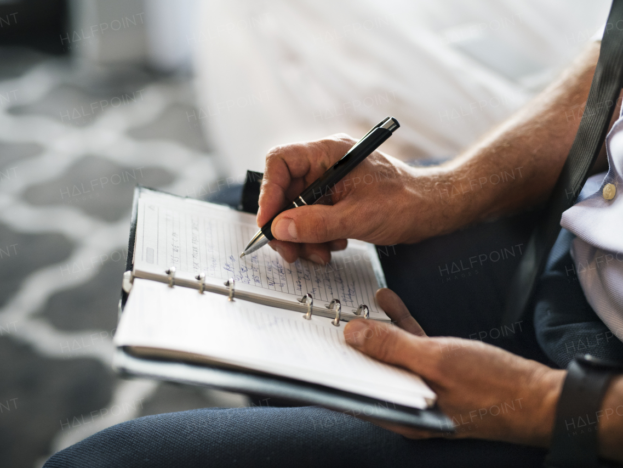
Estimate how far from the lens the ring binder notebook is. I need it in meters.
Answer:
0.39
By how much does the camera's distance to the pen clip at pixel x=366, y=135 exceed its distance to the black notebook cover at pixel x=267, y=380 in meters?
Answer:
0.09
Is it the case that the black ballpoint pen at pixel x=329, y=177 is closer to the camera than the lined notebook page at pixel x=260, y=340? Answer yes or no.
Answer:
no
